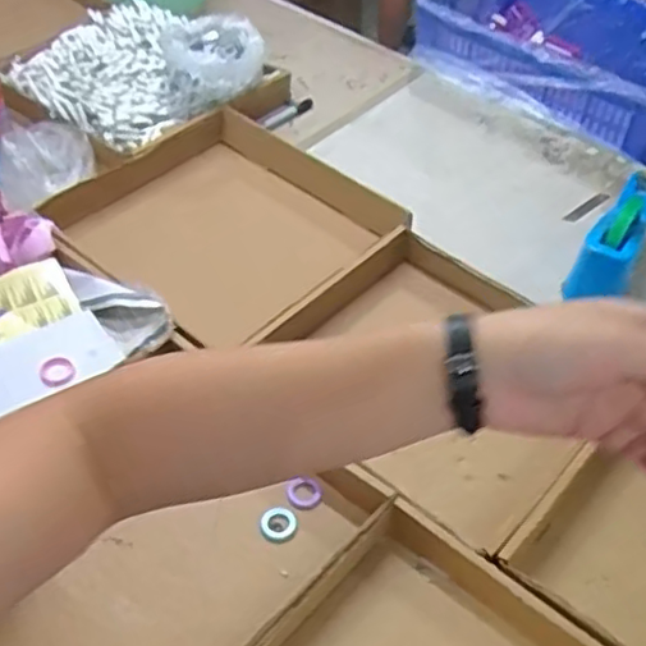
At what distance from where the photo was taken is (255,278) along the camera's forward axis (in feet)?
3.947

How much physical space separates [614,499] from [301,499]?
349 millimetres

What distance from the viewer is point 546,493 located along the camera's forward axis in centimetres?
78.0

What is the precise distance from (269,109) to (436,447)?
0.710 metres

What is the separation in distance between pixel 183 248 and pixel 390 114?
442mm

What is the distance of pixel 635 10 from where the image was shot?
4.953ft

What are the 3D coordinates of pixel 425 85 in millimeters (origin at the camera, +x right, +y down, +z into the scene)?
(185, -423, 1403)

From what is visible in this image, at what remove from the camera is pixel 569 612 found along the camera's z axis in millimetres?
692

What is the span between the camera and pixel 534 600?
700 millimetres

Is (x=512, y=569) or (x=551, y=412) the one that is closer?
(x=551, y=412)

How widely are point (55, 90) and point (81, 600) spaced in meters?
0.833

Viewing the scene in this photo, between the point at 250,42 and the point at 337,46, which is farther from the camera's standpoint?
the point at 337,46

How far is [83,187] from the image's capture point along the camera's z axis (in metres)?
1.129

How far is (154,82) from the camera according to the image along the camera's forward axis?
1275 mm

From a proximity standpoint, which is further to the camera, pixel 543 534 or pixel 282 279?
pixel 282 279

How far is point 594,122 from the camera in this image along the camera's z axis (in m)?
1.306

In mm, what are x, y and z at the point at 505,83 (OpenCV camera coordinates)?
(321, -416, 1366)

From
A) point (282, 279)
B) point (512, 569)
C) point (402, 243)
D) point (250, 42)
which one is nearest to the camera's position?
point (512, 569)

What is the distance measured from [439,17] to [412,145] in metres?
0.287

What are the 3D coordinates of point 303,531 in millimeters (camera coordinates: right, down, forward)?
(-20, 220, 798)

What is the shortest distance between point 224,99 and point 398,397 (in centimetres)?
102.3

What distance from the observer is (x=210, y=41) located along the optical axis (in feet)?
4.363

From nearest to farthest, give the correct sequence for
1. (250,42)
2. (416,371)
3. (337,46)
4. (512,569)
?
(416,371) → (512,569) → (250,42) → (337,46)
